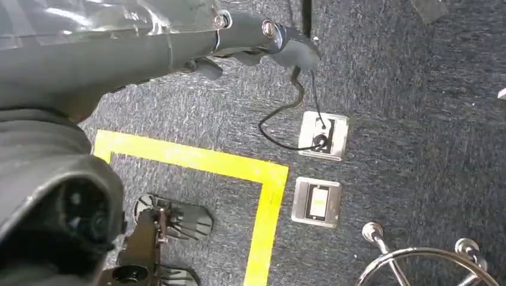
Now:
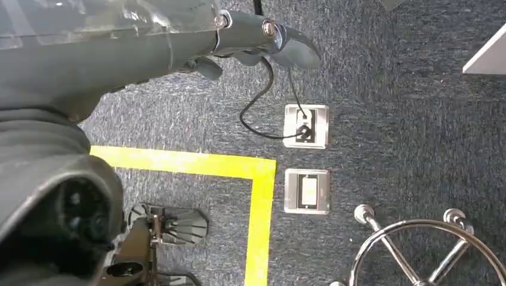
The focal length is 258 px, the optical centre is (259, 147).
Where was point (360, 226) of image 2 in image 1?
[366, 243]
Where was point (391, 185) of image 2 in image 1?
[404, 206]
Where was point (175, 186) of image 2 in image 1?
[184, 181]
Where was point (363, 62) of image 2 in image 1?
[391, 76]
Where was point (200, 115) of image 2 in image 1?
[215, 111]
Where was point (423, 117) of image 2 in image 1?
[448, 140]
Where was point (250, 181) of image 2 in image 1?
[260, 185]
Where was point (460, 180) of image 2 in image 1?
[478, 210]
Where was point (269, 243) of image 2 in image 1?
[272, 249]
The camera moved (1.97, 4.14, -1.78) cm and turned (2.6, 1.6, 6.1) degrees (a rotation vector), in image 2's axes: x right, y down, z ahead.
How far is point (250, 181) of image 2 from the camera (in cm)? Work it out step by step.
In image 1: (260, 185)
Lens distortion: small
Without the rotation = (260, 185) rotated by (-2.6, -1.6, -6.1) degrees = (257, 197)
Shift in y = 197 - 181 = 16 px
Pixels from centre = 197 - 147 = 50 px
Depth = (focal length * move down - pixels from centre * move ahead) / shift = (258 * 4.14 - 50 * (-1.78)) / 16 = (1068.12 - (-89)) / 16 = 1157.12 / 16 = 72.3 cm
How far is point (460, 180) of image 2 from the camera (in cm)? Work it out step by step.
In image 1: (478, 210)
Lens distortion: small
Without the rotation = (478, 210) rotated by (-2.6, -1.6, -6.1) degrees = (474, 198)
Shift in y = 198 - 180 = 18 px
Pixels from centre = 198 - 147 = 51 px
Depth = (focal length * move down - pixels from centre * move ahead) / shift = (258 * 4.14 - 51 * (-1.78)) / 18 = (1068.12 - (-90.78)) / 18 = 1158.9 / 18 = 64.4 cm
